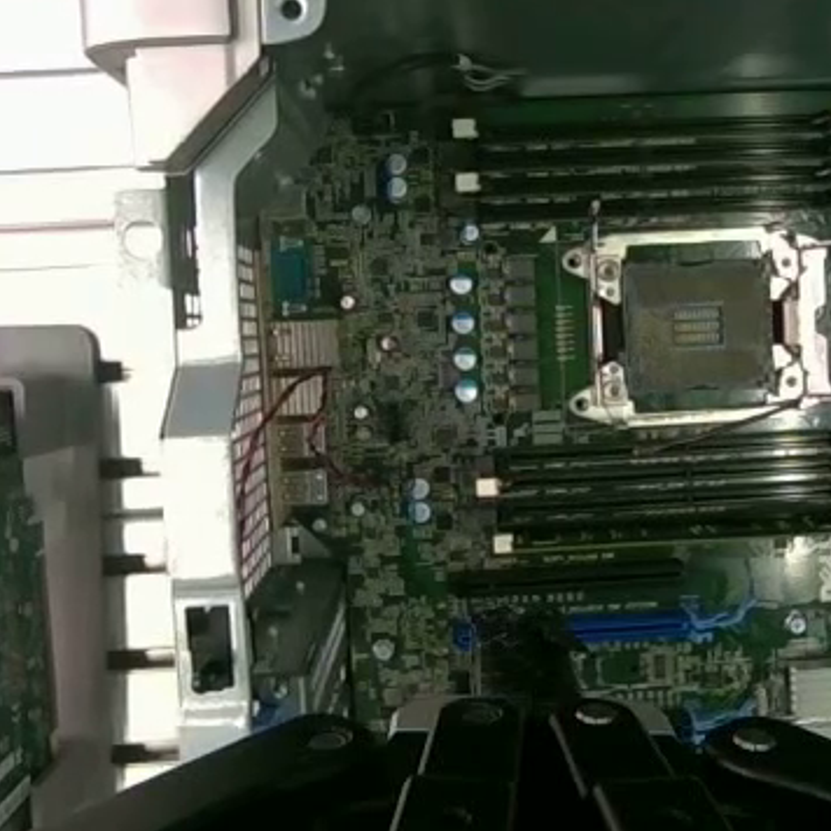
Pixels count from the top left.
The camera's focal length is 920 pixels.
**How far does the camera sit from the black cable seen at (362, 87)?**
approx. 0.317 m

